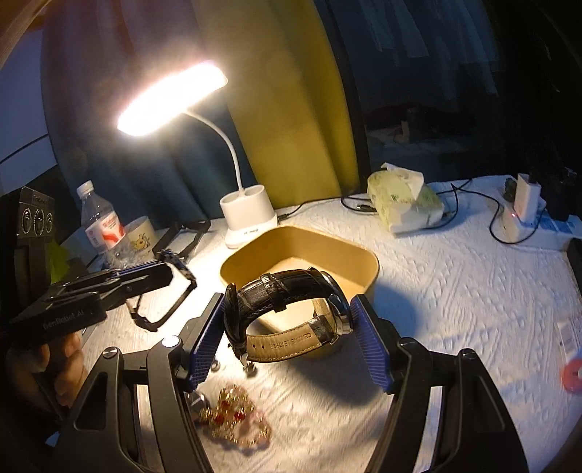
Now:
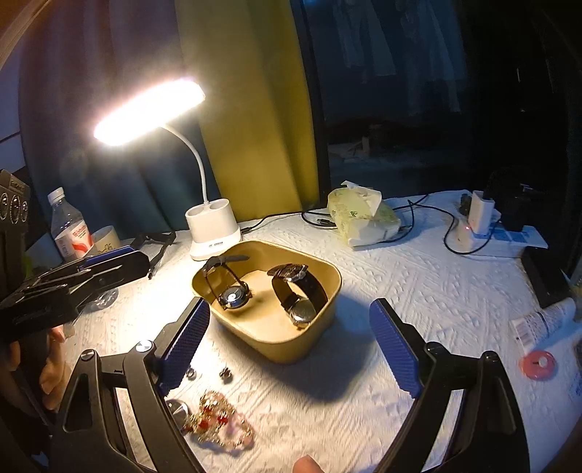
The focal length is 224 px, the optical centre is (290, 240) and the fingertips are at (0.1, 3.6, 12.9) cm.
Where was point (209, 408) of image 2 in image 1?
[227, 402]
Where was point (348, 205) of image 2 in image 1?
[388, 188]
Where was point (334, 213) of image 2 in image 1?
[374, 198]
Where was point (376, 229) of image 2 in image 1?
[419, 213]
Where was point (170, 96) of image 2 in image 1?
[190, 81]
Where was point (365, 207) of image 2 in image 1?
[406, 190]
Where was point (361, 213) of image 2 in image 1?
[402, 197]
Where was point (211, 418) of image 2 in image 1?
[228, 413]
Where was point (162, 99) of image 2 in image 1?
[181, 84]
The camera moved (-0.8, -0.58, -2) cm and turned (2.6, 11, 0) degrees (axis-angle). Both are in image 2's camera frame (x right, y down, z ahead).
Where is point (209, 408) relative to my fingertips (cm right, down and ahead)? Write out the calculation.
Same point in image 1: (227, 402)
Lens distortion: too large to triangulate
Depth by eye ≈ 15.3 cm
Right of the camera ≈ -7.4 cm
Down from the camera ≈ 15.4 cm
From the fingertips = (right, down, depth) - fingertips = (-7.4, 15.4, 15.3) - (0.1, 3.6, 12.9) = (-7.5, 11.8, 2.4) cm
Between the fingers? no
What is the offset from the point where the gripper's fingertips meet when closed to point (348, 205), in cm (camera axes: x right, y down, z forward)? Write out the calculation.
Same point in image 1: (388, 188)
Lens distortion: small
With the camera's turn undone = (388, 188) rotated by (-2.6, -11, 0) degrees = (340, 201)
Disparity in x = 340 - 348 = -8 px, too small to triangulate
Depth by eye ≈ 34.2 cm
Right of the camera ≈ 9.2 cm
Down from the camera ≈ -5.5 cm
From the fingertips = (right, down, depth) - fingertips = (9.2, -5.5, 34.2) - (0.1, 3.6, 12.9) = (9.1, -9.1, 21.3) cm
Between the fingers? no
